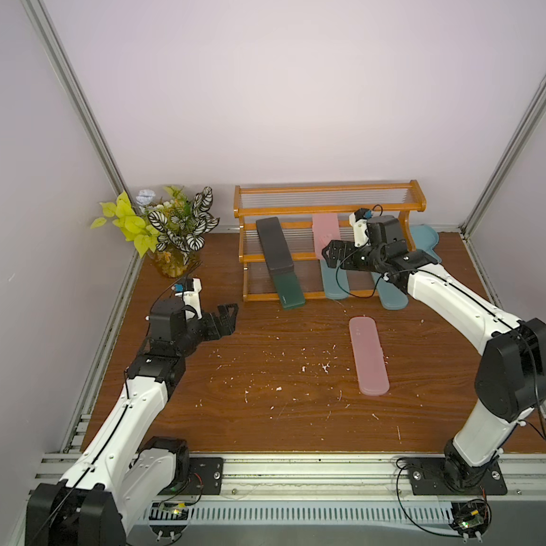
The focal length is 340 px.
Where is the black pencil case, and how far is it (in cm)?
(279, 258), 94.2 cm
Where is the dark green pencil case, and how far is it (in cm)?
(290, 293), 103.0 cm
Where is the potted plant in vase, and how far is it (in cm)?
(168, 230), 88.0 cm
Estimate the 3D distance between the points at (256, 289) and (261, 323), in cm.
25.9
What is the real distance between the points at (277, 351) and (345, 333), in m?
0.199
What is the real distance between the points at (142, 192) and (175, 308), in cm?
47.4
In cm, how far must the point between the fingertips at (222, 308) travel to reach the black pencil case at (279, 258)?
21.2
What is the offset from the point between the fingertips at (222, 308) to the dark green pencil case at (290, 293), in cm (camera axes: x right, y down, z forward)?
17.1, -1.9, 19.3
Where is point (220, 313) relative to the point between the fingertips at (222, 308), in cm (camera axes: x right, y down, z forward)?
1.2, -0.2, -9.0
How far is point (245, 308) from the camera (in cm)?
103.3
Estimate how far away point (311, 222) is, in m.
1.023
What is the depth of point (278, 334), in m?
0.969
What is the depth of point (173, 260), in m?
1.041
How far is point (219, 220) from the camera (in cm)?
95.4
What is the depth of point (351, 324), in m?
0.980
